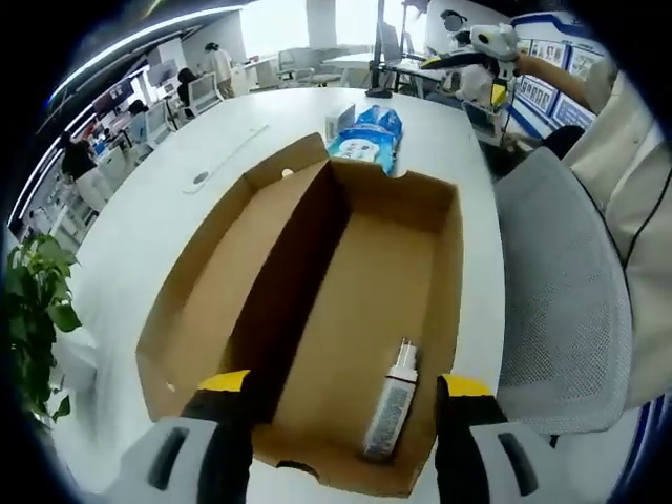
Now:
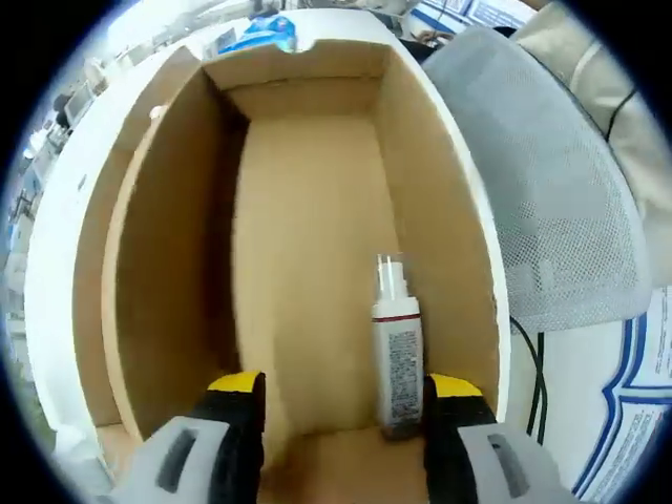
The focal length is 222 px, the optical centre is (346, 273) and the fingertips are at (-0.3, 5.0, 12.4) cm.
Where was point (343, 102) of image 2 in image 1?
[418, 219]
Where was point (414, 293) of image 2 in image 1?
[417, 368]
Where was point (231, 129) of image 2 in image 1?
[338, 211]
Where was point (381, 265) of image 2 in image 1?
[403, 345]
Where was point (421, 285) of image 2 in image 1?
[424, 365]
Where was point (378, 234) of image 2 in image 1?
[410, 324]
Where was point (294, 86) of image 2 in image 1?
[388, 196]
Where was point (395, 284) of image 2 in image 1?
[408, 359]
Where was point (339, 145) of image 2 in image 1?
[406, 251]
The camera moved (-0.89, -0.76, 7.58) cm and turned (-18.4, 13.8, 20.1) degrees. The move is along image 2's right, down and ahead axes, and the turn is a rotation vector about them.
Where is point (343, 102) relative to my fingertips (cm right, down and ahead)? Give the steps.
Match in image 1: (418, 219)
Lens distortion: too large to triangulate
Depth by eye ~ 16.6 cm
Right of the camera ~ -0.3 cm
Down from the camera ~ -16.5 cm
Offset = (right, down, depth) - fingertips = (-0.3, -16.5, 16.6) - (-0.3, 5.0, 12.4) = (0.0, -21.5, 4.2) cm
Between the fingers? no
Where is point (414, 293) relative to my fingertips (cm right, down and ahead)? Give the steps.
Match in image 1: (417, 368)
Lens distortion: too large to triangulate
Depth by eye ~ 14.3 cm
Right of the camera = (x - centre x) * depth / focal length = (414 - 346) * 14.3 / 222 = 4.4 cm
Down from the camera = (y - centre y) * depth / focal length = (293 - 273) * 14.3 / 222 = 1.3 cm
Offset = (right, down, depth) - fingertips = (4.4, 1.3, 14.3) - (-0.3, 5.0, 12.4) = (4.7, -3.7, 1.9) cm
Between the fingers? no
